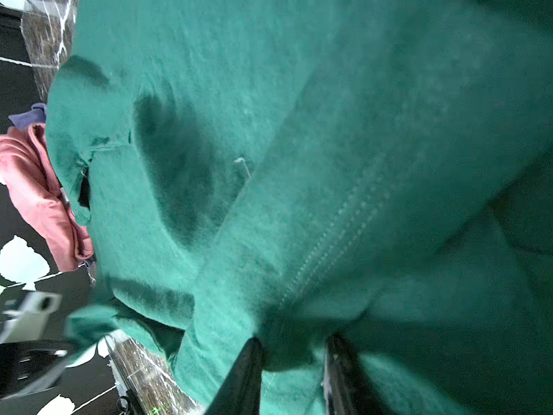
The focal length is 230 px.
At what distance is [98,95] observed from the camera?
0.194m

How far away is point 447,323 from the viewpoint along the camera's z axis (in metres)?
0.065

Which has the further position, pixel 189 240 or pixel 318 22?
pixel 189 240

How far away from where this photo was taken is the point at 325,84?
63 mm

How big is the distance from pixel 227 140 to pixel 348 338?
8.7 cm

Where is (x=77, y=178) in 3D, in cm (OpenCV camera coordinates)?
(-25.9, -3.5, 32.3)

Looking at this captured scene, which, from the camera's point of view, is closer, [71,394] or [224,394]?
[224,394]

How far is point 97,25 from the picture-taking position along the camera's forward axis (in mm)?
173

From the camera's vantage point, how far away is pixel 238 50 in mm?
85

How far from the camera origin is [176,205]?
126mm

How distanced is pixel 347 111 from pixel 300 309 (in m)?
0.067

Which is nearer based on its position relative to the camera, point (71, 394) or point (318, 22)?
point (318, 22)

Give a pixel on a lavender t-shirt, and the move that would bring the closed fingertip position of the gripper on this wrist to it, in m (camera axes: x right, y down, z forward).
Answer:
(29, 115), offset (-0.444, -0.204, 0.350)

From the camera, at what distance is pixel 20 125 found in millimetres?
440

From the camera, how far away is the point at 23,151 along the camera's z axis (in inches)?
16.80

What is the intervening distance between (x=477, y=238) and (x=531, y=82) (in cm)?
3.4

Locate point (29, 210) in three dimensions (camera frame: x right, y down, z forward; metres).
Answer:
(-0.485, 0.006, 0.490)
